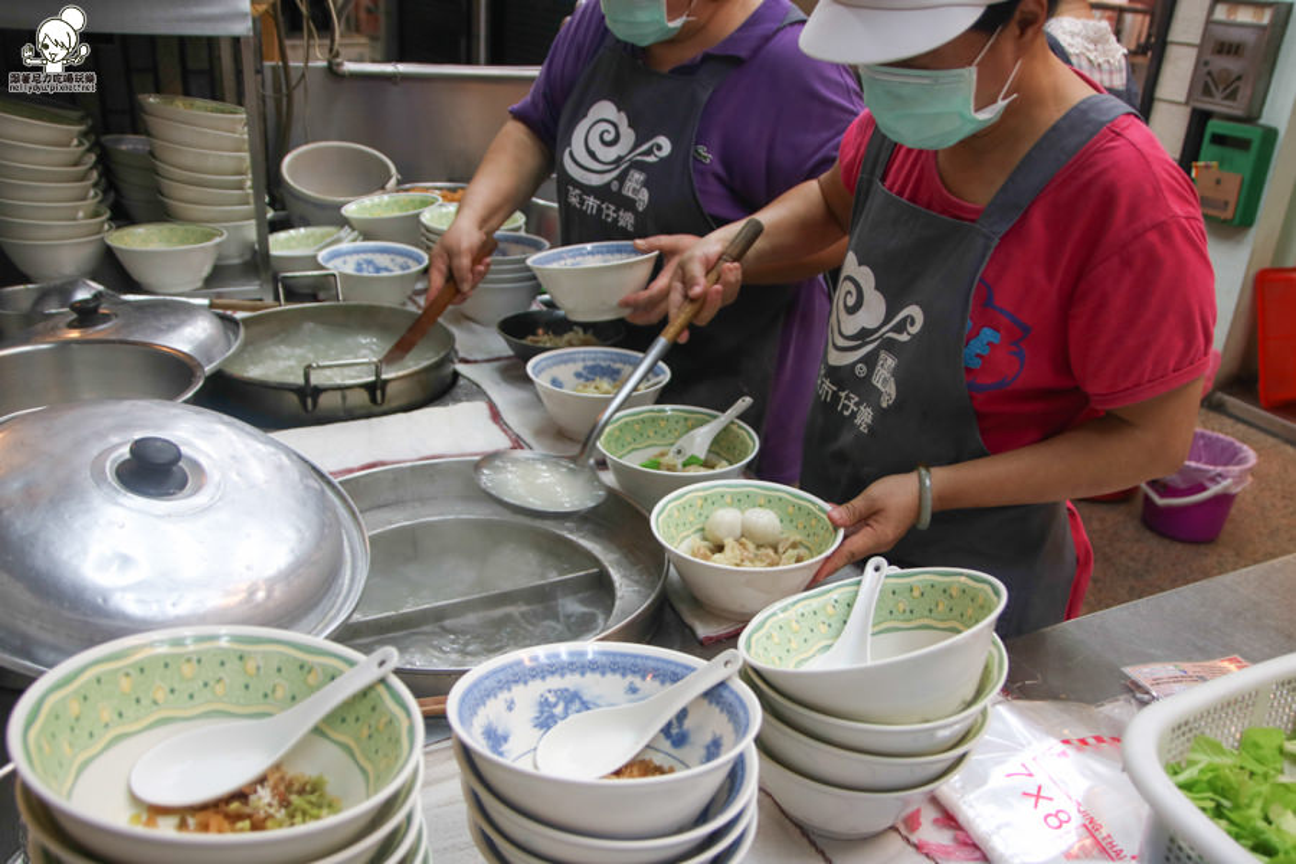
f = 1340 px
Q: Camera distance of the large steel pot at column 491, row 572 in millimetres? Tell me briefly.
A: Maybe 1139 mm.
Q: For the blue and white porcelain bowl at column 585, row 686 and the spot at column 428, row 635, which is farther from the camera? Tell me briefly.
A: The spot at column 428, row 635, by depth.
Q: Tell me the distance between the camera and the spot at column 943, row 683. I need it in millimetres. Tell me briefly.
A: 771 mm or so.
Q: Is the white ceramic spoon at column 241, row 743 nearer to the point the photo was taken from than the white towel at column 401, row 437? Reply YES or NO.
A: YES
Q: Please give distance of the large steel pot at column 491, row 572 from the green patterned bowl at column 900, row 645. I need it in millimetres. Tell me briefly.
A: Estimated: 398 mm.
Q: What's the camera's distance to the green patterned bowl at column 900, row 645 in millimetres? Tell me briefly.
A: Estimated at 877 mm.
